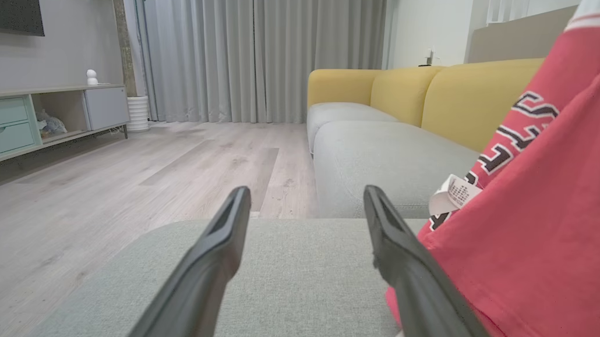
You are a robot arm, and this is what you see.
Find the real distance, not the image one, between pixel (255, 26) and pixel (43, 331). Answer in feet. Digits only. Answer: 11.9
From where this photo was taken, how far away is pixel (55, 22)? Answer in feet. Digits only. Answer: 7.3
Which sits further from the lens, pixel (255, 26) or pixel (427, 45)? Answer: pixel (255, 26)
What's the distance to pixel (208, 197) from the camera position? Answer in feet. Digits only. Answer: 4.7
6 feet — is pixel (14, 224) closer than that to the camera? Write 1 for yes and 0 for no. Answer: 1
